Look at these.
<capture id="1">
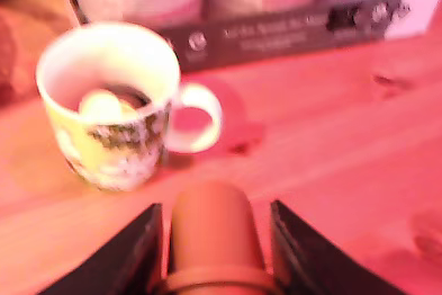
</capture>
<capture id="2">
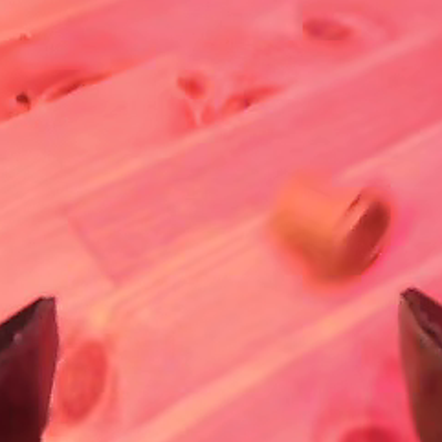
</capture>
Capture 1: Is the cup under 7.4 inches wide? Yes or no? Yes
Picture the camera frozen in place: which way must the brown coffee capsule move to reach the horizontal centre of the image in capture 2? Left
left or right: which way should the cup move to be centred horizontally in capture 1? Right
